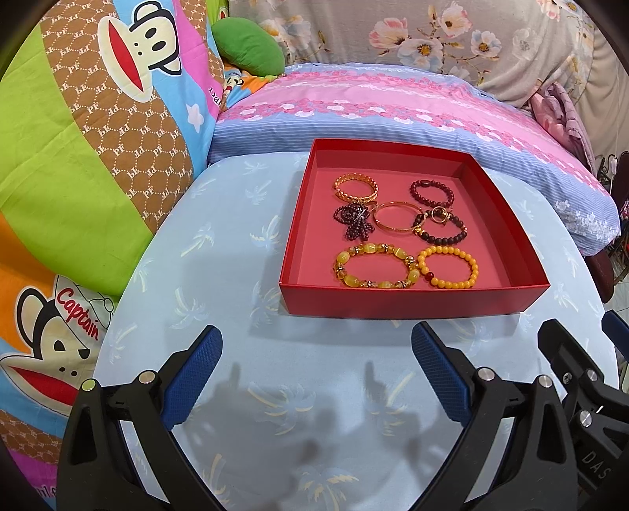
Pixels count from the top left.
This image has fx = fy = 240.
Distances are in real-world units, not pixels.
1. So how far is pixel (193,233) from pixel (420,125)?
0.435 meters
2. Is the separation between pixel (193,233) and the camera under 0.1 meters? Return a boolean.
False
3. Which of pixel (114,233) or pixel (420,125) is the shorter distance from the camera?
Pixel (114,233)
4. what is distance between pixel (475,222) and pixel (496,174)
0.192 meters
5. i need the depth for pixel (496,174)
0.341 meters
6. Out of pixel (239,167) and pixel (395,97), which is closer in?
Pixel (239,167)
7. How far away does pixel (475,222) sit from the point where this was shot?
0.260 meters
